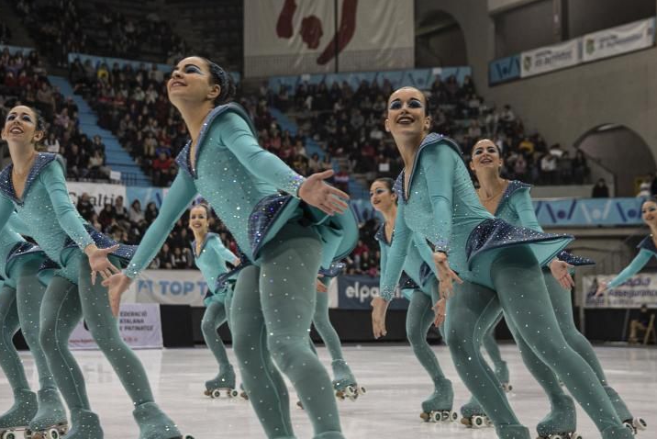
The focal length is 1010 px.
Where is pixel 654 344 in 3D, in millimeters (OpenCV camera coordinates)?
(7603, 2920, 24021)

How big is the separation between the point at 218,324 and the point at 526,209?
5.41 metres

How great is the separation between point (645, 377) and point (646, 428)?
604 cm

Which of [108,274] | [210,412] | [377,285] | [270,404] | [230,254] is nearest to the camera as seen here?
[270,404]

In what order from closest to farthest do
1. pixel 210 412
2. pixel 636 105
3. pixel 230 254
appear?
pixel 210 412
pixel 230 254
pixel 636 105

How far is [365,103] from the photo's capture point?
32.5m

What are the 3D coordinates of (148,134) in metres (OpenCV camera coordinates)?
(-4.92, -2.31, 27.26)

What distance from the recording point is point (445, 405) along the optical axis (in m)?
7.90

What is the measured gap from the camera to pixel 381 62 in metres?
34.1

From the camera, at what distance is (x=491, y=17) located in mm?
34429

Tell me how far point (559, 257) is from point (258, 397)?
3158 millimetres

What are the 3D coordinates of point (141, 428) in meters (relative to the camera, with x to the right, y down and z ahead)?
(-0.93, 1.04, 5.03)

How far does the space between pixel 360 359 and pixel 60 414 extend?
11.3m

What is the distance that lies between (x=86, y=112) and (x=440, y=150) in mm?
25148

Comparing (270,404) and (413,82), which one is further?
(413,82)

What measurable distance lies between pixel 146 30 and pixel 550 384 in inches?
1243

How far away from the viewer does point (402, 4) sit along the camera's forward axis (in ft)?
112

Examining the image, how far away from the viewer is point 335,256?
164 inches

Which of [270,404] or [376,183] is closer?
[270,404]

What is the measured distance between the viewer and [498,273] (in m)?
4.54

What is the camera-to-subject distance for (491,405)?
462 cm

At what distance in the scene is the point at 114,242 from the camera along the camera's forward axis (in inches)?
219

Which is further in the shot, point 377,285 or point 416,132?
point 377,285
